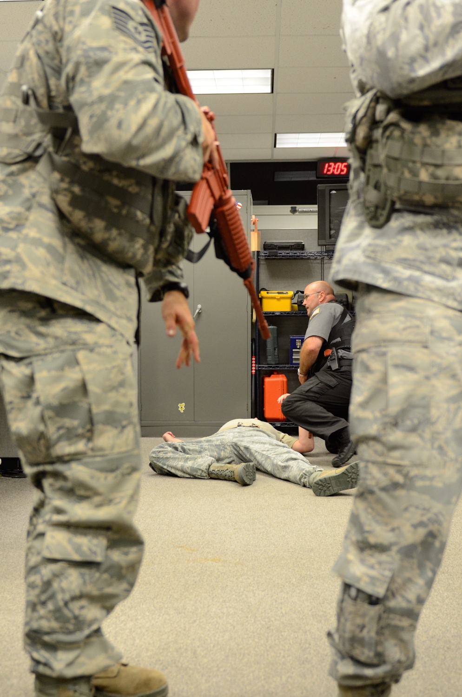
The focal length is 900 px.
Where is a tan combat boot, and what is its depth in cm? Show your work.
Location: (334, 480)
Edge pixels: (311, 487), (359, 472)
Span in the image = √((359 - 311)² + (487 - 472)²) = 50 px
Physical span ≈ 22.2 cm
Distance = focal length × physical span / span in the image = 900 × 22.2 / 50 = 399.6 cm
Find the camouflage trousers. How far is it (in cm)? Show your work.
Location: (233, 455)
Edge pixels: (150, 452), (320, 468)
Span in the image = √((320 - 150)² + (468 - 452)²) = 171 px
Physical span ≈ 85.0 cm
Distance = focal length × physical span / span in the image = 900 × 85.0 / 171 = 447.4 cm
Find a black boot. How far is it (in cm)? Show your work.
Location: (343, 448)
Edge pixels: (340, 466), (347, 426)
Span in the image = √((347 - 340)² + (466 - 426)²) = 41 px
Physical span ≈ 21.8 cm
Distance = focal length × physical span / span in the image = 900 × 21.8 / 41 = 478.5 cm
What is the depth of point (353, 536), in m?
2.573
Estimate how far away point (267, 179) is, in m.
7.130
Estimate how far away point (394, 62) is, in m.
2.538
